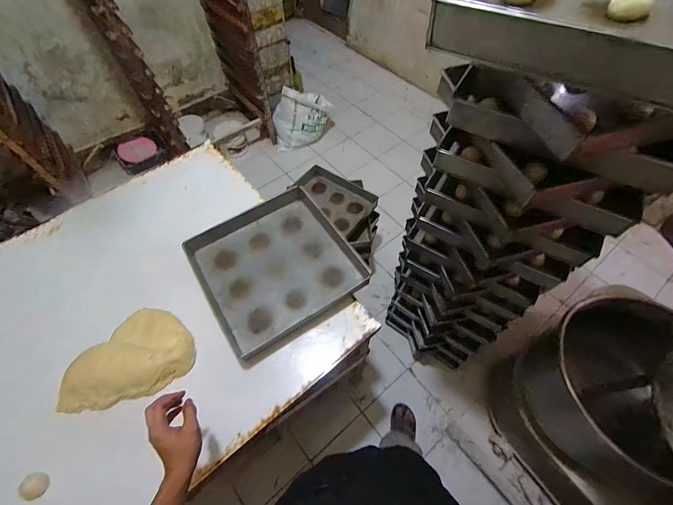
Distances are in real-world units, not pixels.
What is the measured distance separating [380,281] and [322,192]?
0.598 meters

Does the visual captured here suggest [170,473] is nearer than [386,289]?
Yes

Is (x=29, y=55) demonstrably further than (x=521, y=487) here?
Yes

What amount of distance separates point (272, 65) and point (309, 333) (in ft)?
6.301

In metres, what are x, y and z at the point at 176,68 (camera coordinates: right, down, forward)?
(-1.135, -1.300, 2.240)

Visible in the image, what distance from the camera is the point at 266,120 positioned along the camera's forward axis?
7.446 ft

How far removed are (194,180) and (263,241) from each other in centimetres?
37.7

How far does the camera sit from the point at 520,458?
1.307 m

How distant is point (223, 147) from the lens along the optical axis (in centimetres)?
221.2

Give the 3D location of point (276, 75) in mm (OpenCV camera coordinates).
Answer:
(-407, -1196, 2137)

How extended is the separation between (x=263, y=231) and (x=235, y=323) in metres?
0.306

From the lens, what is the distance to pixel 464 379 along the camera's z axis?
1.457m

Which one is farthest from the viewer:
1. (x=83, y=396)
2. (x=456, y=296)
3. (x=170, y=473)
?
(x=456, y=296)

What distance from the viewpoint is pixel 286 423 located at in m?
1.239

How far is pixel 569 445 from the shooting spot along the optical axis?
1.137 meters

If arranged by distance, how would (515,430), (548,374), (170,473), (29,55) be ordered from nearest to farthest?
(170,473) → (548,374) → (515,430) → (29,55)

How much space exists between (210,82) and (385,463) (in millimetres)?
2714

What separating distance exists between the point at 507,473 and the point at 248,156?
229.2 centimetres

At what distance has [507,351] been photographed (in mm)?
1408

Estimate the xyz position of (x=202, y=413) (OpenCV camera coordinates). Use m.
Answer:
(-0.314, 0.376, 0.739)

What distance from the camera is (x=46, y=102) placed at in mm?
1844

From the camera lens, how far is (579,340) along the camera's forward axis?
1.206 metres

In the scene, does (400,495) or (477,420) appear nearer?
(400,495)
